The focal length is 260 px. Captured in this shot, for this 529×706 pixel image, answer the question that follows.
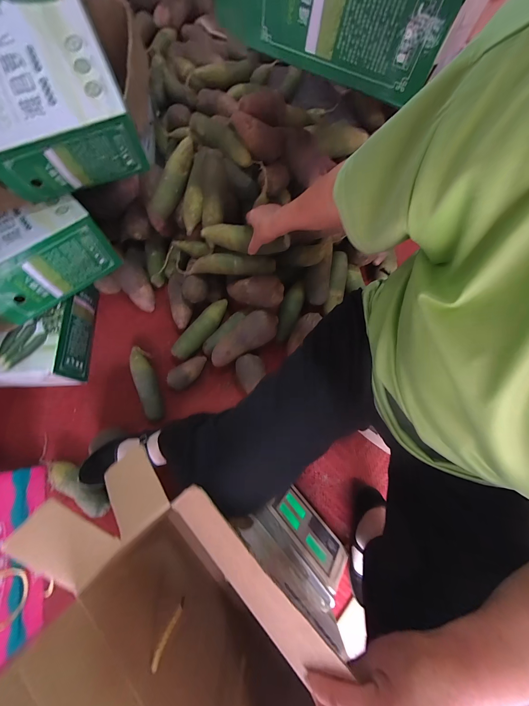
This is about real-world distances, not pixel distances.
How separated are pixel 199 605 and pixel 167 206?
31.01 inches

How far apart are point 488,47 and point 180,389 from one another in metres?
0.702

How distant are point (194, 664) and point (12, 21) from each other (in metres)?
1.038

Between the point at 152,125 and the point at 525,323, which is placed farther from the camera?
the point at 152,125

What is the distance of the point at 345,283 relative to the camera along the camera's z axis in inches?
28.67

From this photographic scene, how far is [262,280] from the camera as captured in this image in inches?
24.84

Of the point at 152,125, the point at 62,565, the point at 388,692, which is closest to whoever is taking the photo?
the point at 388,692

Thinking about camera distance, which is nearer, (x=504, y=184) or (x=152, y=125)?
(x=504, y=184)

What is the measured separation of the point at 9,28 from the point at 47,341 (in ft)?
1.821

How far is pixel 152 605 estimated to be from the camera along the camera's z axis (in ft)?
1.155

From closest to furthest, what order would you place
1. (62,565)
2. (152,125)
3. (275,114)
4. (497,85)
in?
(497,85), (62,565), (275,114), (152,125)

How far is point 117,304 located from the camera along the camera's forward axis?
77.1 cm

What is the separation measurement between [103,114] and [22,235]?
0.283 meters

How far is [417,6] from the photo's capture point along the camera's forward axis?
296 mm

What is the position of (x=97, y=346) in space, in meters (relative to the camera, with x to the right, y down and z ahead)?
(-0.478, -0.020, 0.754)

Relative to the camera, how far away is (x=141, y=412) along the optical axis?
2.378 ft

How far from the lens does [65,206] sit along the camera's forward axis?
0.556 m

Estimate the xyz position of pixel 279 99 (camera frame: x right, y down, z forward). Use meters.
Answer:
(0.040, -0.704, 0.734)

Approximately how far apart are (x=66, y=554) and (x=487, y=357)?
17.12 inches

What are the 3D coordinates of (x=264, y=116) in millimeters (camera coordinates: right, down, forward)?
(0, -600, 669)

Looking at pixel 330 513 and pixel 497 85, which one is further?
pixel 330 513

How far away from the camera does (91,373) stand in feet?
2.397

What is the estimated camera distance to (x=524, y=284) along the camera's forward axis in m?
0.159
